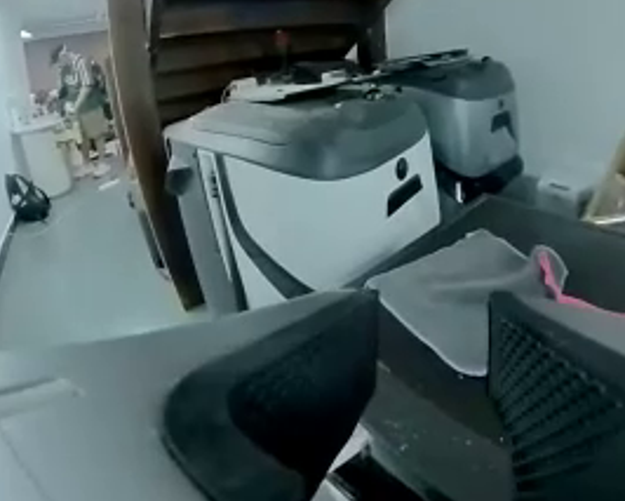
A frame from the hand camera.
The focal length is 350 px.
- How far is the spot at x=353, y=29 from where the picture was taken?
- 1.815 m
- Under 0.5 m from the camera, the spot at x=269, y=217? True or false?
- false
- The spot at x=384, y=161 vs the spot at x=297, y=368, which is nearer the lens?
- the spot at x=297, y=368
- I need to know which is nearer the camera, the spot at x=400, y=370 or the spot at x=461, y=135.
- the spot at x=400, y=370
- What is the true 3D distance from the spot at x=153, y=81 to the spot at x=297, y=368?
- 1.713 m
- Let me know the depth of the spot at x=153, y=81.
- 1.468 m
- Checking: how far is the spot at x=269, y=217 from the spot at x=384, y=161?
- 0.268 m
